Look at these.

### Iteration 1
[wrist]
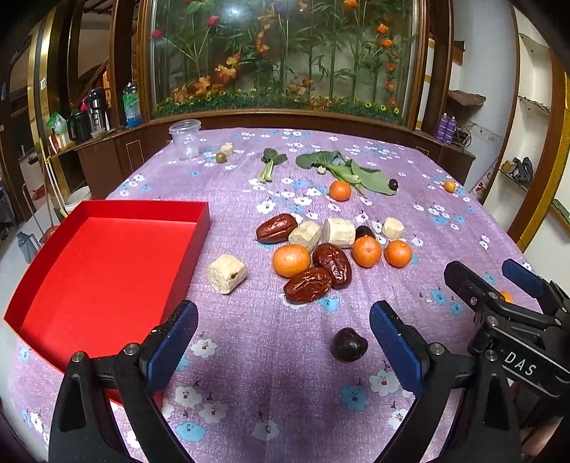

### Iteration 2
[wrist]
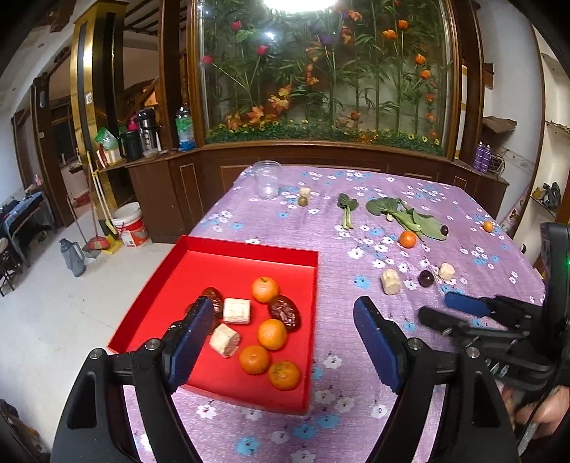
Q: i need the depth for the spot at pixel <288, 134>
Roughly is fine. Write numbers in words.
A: fifty-two inches
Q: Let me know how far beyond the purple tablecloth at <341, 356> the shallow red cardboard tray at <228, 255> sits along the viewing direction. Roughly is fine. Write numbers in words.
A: five inches
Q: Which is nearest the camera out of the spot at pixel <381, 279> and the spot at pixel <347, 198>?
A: the spot at pixel <381, 279>
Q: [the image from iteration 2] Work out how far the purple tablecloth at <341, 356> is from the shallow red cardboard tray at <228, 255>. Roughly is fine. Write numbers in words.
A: nine inches
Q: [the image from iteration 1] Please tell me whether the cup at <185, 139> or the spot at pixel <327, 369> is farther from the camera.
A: the cup at <185, 139>
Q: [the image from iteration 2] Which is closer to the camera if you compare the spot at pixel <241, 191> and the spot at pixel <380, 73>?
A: the spot at pixel <241, 191>
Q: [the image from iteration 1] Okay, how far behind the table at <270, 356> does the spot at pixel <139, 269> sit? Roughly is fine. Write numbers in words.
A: two inches
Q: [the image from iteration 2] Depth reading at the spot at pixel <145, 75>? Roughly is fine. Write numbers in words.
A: fifty-one inches
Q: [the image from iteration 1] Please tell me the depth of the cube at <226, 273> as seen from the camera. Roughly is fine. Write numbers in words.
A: seven inches
